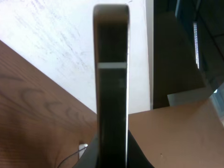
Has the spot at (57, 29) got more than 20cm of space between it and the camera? Yes
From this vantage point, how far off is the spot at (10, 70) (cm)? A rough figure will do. Roughly 39cm
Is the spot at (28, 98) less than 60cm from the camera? Yes
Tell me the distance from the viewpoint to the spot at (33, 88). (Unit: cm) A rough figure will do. Roughly 46cm
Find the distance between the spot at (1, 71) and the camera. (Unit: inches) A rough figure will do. Roughly 14in
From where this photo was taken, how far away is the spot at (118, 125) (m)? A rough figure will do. Roughly 0.06m
